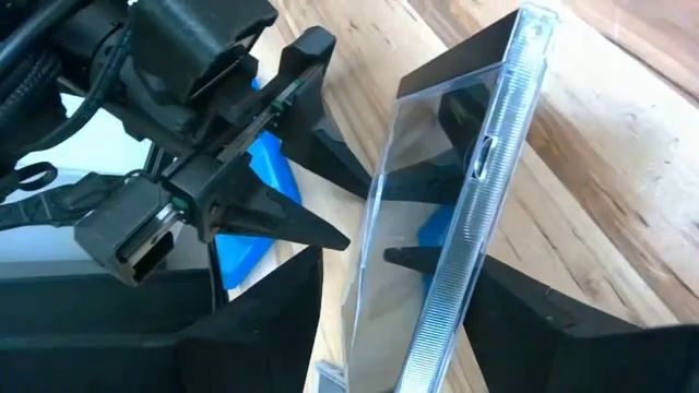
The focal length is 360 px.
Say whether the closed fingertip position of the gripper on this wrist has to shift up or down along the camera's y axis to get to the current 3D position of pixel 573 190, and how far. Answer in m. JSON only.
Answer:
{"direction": "up", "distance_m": 0.021}

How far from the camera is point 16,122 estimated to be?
14.8 centimetres

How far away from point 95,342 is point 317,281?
0.060 m

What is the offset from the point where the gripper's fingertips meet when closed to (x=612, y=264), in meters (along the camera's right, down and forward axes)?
(0.080, 0.005, 0.014)

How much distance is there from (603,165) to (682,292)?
0.047 meters

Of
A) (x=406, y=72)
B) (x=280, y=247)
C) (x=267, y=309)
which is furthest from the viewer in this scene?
(x=280, y=247)

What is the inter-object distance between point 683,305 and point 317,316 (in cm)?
11.3

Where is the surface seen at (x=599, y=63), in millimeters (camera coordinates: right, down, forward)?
(93, -51, 132)

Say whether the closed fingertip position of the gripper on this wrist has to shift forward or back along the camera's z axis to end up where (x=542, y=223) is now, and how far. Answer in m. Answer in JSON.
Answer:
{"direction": "forward", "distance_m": 0.033}

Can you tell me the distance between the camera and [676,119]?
11.4cm

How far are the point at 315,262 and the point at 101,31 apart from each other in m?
0.164

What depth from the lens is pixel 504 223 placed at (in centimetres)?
15.5

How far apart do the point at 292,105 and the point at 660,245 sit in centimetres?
17.8

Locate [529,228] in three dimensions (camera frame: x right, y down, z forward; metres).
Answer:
(0.073, 0.013, 0.146)

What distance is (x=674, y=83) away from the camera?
0.379ft

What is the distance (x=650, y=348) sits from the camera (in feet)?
0.138

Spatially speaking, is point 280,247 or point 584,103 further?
point 280,247

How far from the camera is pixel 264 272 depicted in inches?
12.51

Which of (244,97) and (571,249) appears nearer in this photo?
(571,249)

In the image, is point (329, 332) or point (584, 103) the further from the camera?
point (329, 332)

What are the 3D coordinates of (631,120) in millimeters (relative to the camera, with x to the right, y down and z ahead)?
(98, -27, 123)

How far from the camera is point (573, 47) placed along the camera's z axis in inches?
5.49

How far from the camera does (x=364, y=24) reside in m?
0.243

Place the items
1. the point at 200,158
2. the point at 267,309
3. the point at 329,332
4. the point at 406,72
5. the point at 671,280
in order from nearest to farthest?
1. the point at 267,309
2. the point at 671,280
3. the point at 200,158
4. the point at 406,72
5. the point at 329,332

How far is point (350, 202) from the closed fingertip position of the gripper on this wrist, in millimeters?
128

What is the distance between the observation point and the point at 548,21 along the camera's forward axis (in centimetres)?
7.7
